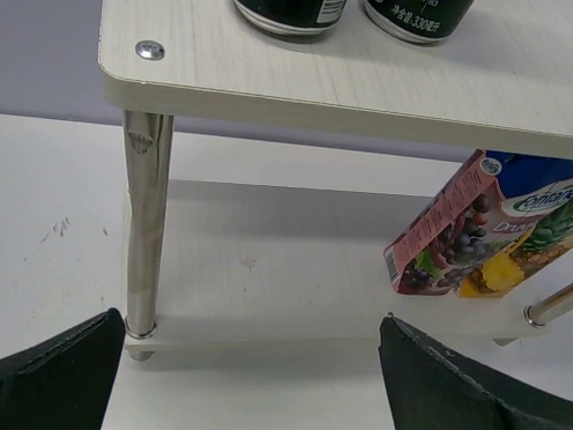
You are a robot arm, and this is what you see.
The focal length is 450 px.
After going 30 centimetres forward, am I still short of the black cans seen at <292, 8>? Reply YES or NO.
NO.
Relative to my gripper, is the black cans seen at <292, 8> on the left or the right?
right
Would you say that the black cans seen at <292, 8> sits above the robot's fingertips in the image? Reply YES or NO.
YES.
